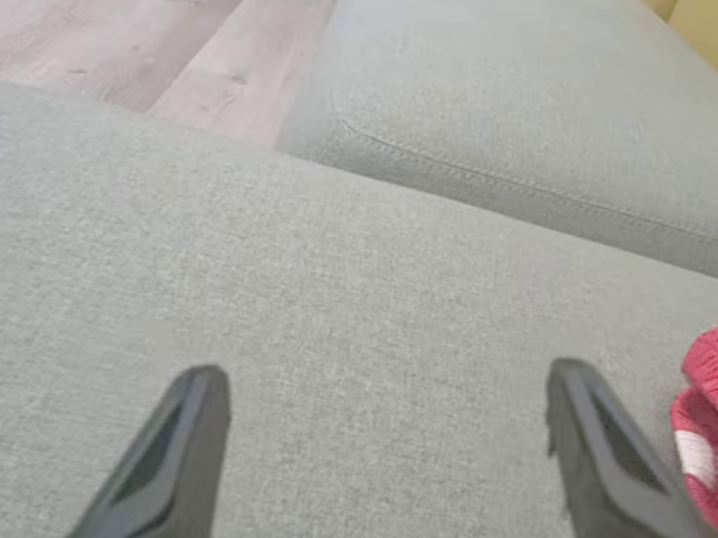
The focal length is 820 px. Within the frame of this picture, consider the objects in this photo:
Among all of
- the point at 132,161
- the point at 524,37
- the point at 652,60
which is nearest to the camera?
the point at 132,161

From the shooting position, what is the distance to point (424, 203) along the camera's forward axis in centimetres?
47.6

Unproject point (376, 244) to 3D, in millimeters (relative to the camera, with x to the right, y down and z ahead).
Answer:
(9, -11, 398)

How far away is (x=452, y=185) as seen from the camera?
2.101ft

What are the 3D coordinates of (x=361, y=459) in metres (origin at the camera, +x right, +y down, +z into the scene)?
(0.001, 0.063, 0.265)

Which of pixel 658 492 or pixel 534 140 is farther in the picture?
pixel 534 140

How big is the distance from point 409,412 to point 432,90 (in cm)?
45.9

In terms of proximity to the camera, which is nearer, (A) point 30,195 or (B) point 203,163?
(A) point 30,195

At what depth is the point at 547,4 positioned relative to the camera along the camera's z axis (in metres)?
1.101

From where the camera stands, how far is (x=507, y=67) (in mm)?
789

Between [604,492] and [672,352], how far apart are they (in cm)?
31.8

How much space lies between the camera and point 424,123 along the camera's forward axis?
2.164 feet

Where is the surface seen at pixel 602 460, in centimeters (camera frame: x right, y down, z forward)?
(2.5, 2.0, 8.3)

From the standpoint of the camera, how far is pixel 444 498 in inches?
10.22

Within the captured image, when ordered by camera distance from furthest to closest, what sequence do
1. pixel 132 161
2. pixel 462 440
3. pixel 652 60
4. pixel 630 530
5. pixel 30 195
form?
pixel 652 60 > pixel 132 161 > pixel 30 195 > pixel 462 440 > pixel 630 530

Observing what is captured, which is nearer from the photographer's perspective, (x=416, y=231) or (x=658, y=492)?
(x=658, y=492)

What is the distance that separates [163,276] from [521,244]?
0.678 feet

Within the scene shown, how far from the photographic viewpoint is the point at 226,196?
0.408 meters

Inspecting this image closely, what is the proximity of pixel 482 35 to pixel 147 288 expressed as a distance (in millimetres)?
638

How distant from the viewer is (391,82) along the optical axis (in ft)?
2.320

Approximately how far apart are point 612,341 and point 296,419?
16.6cm

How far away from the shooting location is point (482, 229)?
45.5 centimetres
